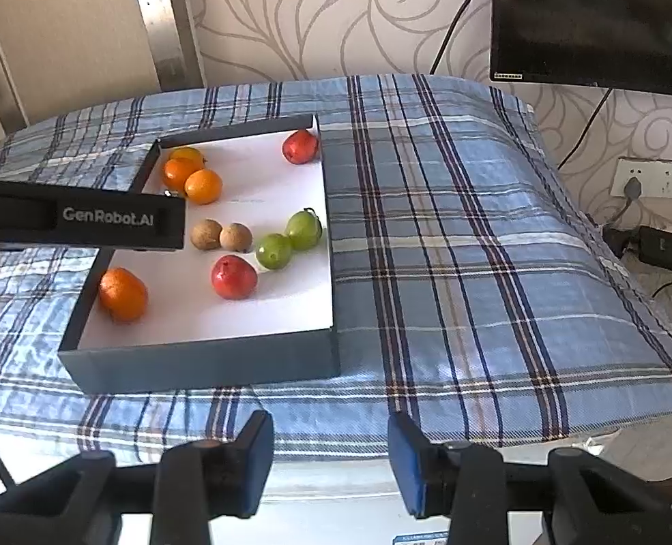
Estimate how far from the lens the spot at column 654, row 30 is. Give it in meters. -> About 0.595 m from the camera.
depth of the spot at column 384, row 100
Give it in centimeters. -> Maybe 59.6 cm.
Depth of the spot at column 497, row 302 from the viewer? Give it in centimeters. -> Roughly 33.1 cm from the viewpoint.
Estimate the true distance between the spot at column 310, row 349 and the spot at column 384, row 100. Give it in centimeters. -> They're about 41.3 cm apart.
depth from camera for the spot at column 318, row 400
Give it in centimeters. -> Its depth is about 28.3 cm.
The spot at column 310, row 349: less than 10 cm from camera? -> no
